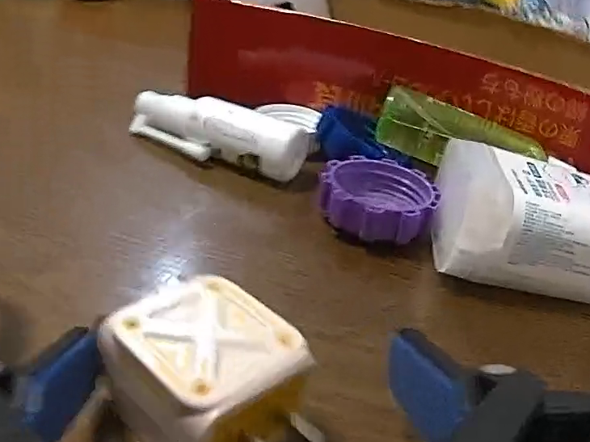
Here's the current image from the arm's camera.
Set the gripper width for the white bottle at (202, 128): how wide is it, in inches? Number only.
1.1
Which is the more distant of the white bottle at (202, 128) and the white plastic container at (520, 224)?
white bottle
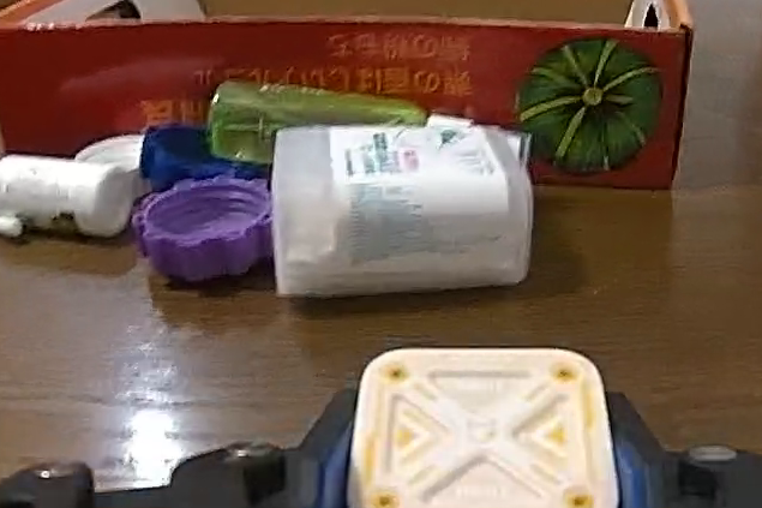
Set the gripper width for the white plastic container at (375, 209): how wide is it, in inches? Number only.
3.2
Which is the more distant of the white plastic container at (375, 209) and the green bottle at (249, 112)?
green bottle
